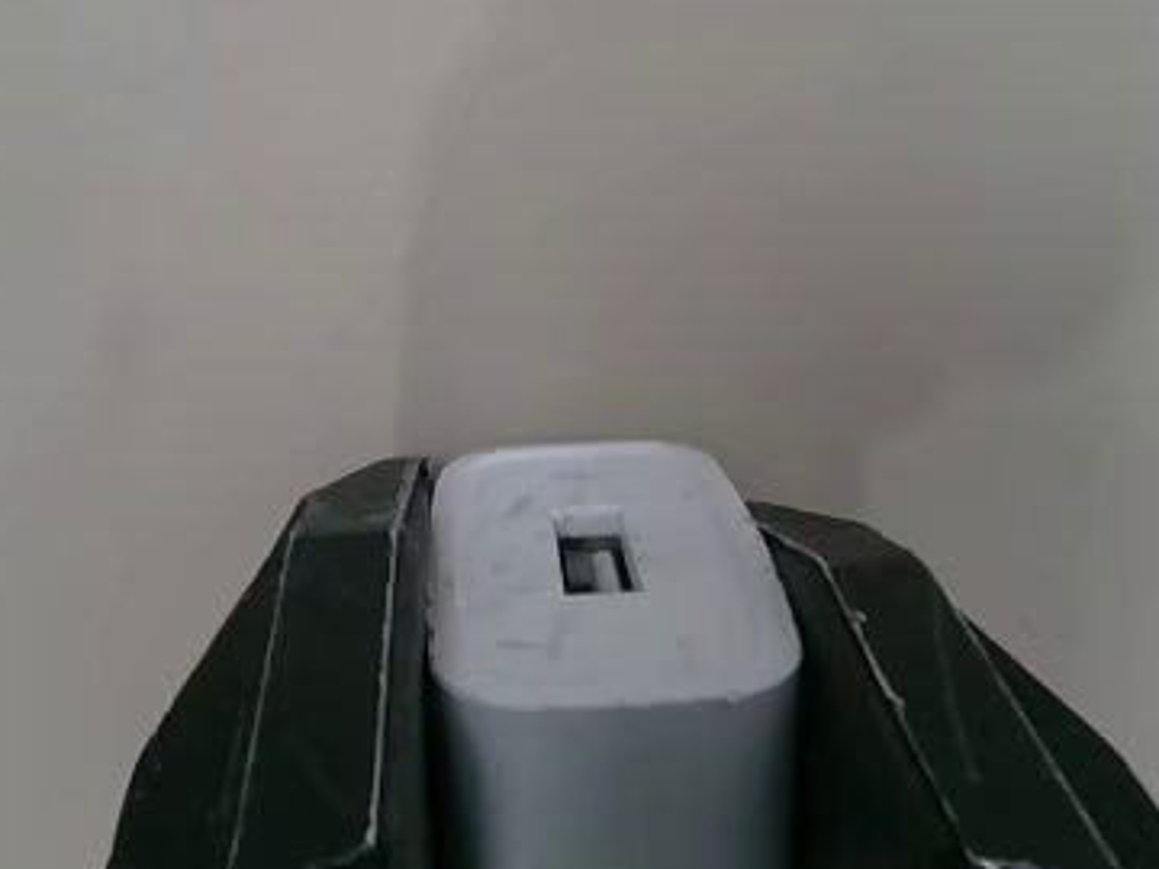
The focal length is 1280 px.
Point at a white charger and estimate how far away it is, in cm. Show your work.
Position in the image: (613, 629)
Opposite edges: (442, 791), (790, 791)
Size in the image = 790 - 442 = 348 px
Real size: about 2.1 cm
Depth = focal length * real size / size in the image = 1280 * 2.1 / 348 = 7.7 cm
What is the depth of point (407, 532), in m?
0.084
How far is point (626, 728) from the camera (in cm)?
7.2
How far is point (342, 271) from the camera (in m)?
0.105
